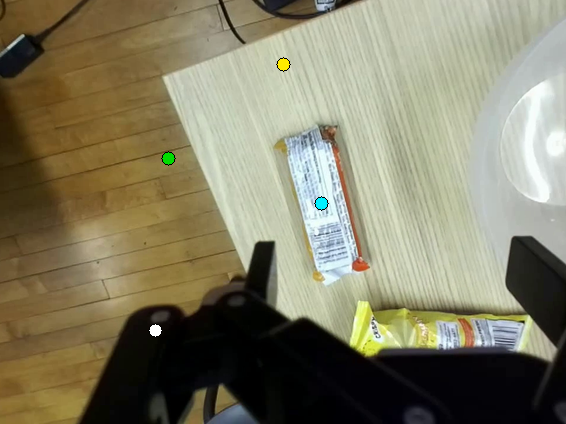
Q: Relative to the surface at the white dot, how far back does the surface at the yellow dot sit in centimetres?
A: 21.6
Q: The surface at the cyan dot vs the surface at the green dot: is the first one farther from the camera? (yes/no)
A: No
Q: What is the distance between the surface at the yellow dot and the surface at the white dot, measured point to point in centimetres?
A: 25.8
